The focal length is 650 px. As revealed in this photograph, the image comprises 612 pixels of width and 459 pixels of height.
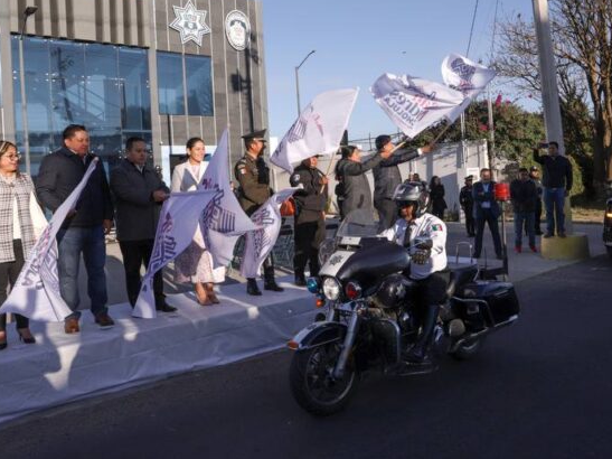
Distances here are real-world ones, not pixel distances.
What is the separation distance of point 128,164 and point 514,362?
13.7ft

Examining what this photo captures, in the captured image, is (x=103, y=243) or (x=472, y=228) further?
(x=472, y=228)

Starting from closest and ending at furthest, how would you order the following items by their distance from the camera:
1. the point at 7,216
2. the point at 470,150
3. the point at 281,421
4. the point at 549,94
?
the point at 281,421 < the point at 7,216 < the point at 549,94 < the point at 470,150

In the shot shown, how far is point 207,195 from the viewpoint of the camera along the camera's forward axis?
6.34m

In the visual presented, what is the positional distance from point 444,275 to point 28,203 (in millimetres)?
3840

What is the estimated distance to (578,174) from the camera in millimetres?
27787

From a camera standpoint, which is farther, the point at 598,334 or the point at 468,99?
the point at 468,99

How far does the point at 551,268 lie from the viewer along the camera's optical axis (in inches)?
442

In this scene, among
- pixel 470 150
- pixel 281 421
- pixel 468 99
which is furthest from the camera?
pixel 470 150

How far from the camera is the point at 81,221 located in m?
6.21

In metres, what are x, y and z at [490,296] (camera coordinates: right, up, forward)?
(1.64, -0.59, 5.78)

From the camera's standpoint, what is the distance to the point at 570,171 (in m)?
12.7

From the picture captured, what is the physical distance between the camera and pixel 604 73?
78.4 feet

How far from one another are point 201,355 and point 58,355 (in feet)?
4.45

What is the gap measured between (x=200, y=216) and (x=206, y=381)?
5.49ft

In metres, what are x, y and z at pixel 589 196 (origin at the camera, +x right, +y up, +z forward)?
(12.77, 1.50, 29.00)

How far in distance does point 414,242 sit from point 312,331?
4.04 ft

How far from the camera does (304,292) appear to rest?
768 centimetres

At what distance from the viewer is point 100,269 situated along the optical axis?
634 cm

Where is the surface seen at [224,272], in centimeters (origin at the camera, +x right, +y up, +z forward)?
(-90, -47, 723)

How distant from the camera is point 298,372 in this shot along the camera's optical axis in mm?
4509

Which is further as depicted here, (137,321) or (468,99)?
(468,99)

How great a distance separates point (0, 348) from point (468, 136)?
2606cm
